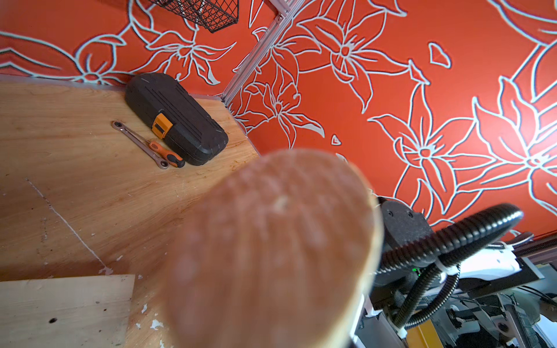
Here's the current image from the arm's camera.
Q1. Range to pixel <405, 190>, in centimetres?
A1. It's roughly 67.3 cm from the lens.

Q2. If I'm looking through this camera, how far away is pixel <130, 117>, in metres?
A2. It's roughly 0.474 m from the lens.

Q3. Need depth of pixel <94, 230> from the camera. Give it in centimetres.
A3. Around 31.2 cm.

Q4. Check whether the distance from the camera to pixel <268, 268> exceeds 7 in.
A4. no

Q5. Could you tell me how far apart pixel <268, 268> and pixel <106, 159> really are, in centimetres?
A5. They're about 46.6 cm apart.

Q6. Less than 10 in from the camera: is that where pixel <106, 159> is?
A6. no

